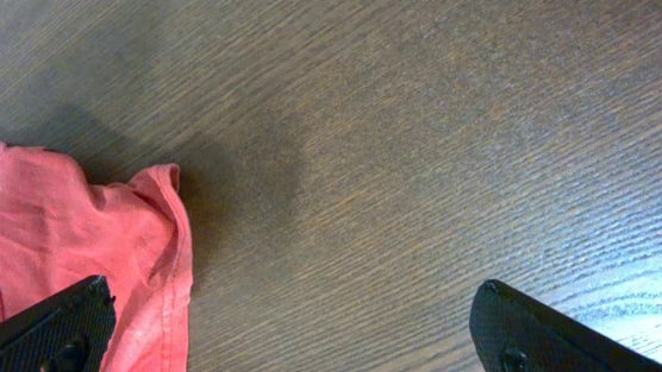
Query: Looking down from my wrist, is the fabric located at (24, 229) off to my left? (Y/N)
Result: Y
Query: The fabric — how far ahead of the fingertips along the approach axis? Report lengths in centimeters. Round it.
Result: approx. 11 centimetres
